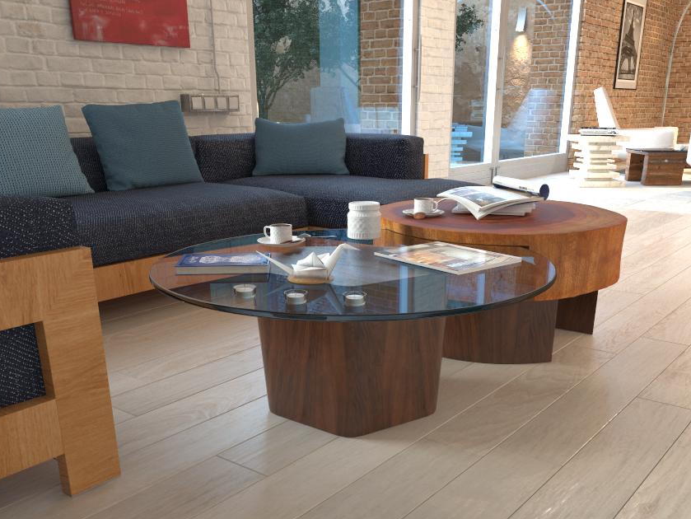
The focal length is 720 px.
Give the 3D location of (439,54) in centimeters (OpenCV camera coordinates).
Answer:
(83, -176, 665)

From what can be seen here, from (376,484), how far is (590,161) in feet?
21.9

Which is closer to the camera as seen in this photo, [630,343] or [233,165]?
[630,343]

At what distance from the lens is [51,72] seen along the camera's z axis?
12.6 ft

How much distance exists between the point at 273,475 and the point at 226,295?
430mm

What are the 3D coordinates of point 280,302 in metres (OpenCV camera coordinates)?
(-0.14, 0.09, 1.55)

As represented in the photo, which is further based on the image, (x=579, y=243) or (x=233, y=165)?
(x=233, y=165)

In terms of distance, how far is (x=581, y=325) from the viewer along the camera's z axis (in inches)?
106

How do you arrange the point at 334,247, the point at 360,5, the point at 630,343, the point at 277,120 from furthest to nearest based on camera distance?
1. the point at 360,5
2. the point at 277,120
3. the point at 630,343
4. the point at 334,247

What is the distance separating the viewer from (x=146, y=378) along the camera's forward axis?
225 centimetres

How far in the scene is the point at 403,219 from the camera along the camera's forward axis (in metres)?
2.47

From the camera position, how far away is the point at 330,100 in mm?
5721

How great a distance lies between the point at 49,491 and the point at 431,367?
0.99m

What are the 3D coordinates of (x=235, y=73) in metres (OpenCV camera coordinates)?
(-0.70, -1.15, 4.82)

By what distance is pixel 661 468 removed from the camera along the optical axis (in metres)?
1.64

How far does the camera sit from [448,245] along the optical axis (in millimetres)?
2142

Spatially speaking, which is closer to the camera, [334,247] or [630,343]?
[334,247]

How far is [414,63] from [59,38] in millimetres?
3299

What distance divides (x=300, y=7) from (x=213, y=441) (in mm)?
4176

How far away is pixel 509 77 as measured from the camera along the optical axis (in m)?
7.94

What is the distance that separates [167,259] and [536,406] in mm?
1117

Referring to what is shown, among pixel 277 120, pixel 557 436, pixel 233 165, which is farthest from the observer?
pixel 277 120

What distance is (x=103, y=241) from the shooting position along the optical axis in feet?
8.94
